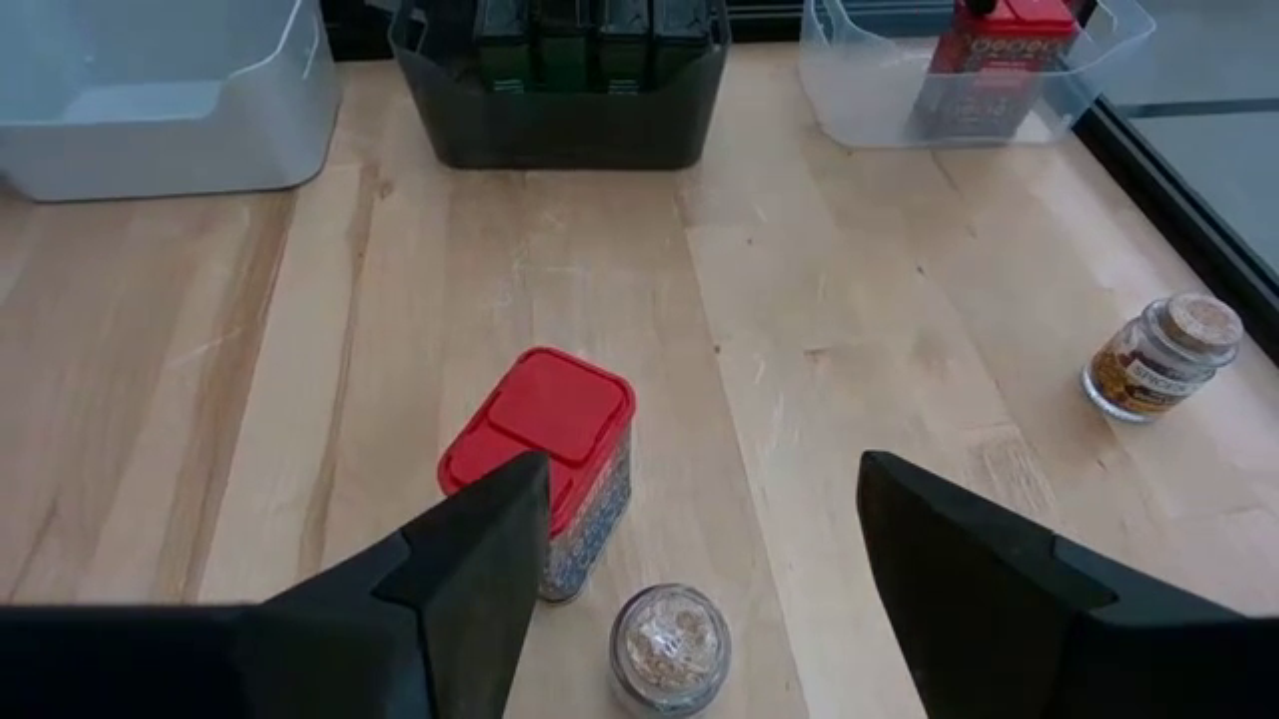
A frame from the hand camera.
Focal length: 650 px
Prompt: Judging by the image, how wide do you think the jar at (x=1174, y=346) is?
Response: That'd be about 4.2 centimetres.

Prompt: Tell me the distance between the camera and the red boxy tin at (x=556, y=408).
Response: 22.1 centimetres.

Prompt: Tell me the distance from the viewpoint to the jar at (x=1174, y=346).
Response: Approximately 28.5 centimetres.

